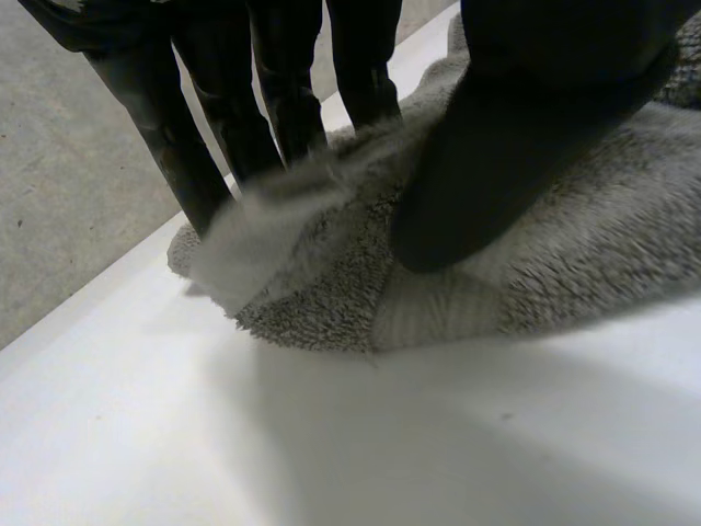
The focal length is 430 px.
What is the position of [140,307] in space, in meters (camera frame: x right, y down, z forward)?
(-0.166, 0.032, 0.338)

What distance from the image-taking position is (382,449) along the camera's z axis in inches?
4.82

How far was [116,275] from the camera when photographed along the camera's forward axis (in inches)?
18.88

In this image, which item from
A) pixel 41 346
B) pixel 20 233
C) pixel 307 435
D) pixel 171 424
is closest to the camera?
pixel 307 435

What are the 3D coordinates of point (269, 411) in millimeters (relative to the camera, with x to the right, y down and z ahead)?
(-30, 54, 159)

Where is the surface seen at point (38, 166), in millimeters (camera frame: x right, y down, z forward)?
(-369, -119, 502)

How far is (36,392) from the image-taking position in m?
0.309

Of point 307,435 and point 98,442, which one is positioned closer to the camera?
point 307,435

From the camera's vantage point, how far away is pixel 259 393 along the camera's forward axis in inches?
6.73

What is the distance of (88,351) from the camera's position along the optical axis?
321mm

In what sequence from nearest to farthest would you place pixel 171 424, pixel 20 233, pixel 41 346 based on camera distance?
1. pixel 171 424
2. pixel 41 346
3. pixel 20 233

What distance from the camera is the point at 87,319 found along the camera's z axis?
395 mm

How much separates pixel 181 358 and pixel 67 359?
166 millimetres

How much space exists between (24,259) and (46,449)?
1.219ft

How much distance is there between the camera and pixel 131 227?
0.568 m

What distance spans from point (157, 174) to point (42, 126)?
134mm

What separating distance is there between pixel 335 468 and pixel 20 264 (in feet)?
1.781

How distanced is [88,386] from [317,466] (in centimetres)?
20.8

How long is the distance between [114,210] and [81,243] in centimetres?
5.7

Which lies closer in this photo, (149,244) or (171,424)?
(171,424)

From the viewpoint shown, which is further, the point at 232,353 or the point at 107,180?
the point at 107,180

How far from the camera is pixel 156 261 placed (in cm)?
43.7

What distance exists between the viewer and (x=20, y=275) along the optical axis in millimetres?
503
